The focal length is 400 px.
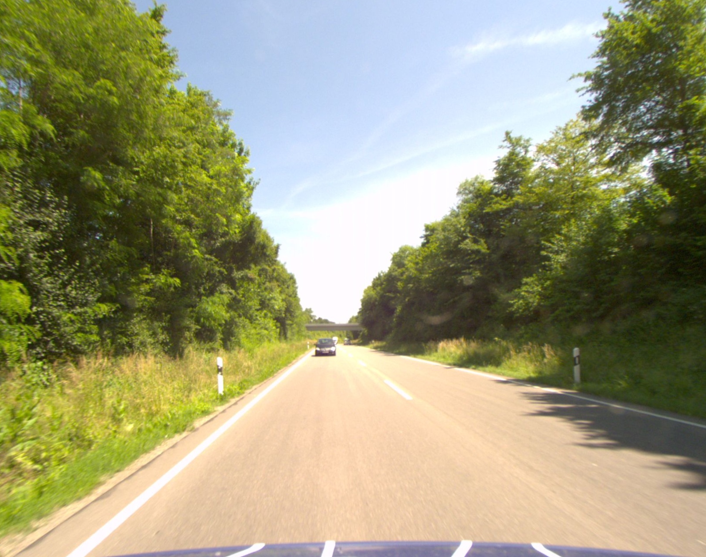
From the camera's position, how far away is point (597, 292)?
20.2 m

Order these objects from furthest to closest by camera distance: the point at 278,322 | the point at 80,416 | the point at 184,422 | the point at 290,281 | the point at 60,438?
the point at 290,281, the point at 278,322, the point at 184,422, the point at 80,416, the point at 60,438

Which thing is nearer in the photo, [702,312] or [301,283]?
[702,312]

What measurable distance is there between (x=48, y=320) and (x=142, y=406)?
3.27 metres

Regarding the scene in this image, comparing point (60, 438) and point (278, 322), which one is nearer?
point (60, 438)

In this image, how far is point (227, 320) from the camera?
89.0ft

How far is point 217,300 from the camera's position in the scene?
22587 millimetres

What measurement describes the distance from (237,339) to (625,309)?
2306 centimetres

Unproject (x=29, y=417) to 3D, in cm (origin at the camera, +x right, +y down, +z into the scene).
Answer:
(-455, 194, 518)

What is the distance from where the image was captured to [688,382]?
29.0 ft

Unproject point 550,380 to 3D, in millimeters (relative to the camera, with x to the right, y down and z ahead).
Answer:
(6065, 3196, 12478)

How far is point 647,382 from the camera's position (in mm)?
9823

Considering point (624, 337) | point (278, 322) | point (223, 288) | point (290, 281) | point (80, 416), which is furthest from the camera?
point (290, 281)

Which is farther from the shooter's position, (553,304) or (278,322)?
(278,322)

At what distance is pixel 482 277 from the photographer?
96.3 ft

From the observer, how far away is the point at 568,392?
35.3 feet

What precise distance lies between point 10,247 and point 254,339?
26486 millimetres

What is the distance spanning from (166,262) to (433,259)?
22.0 metres

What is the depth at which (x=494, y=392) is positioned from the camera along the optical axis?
1079 centimetres

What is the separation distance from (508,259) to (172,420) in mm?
29902

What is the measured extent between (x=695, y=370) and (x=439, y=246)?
26.2 m

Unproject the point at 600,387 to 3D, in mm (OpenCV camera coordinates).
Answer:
(6634, 2985, 10963)

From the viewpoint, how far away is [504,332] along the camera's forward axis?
25751mm
